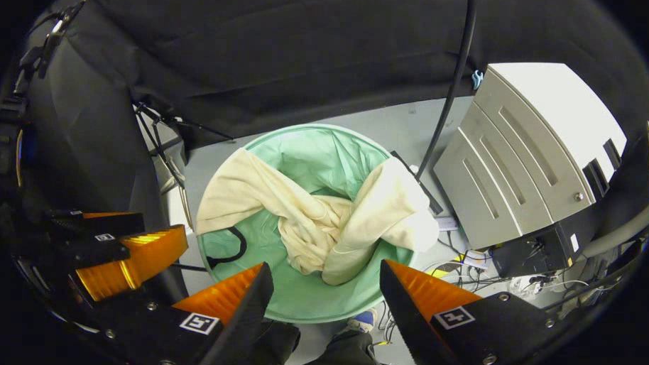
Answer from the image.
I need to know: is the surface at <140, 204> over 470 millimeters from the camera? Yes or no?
yes
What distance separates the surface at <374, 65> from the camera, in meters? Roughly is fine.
0.81 meters
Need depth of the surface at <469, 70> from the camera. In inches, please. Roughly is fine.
34 inches
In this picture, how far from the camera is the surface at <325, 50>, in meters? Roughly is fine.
0.71 meters
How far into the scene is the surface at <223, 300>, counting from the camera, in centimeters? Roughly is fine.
10 centimeters
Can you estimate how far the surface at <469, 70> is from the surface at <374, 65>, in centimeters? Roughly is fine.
55 centimeters
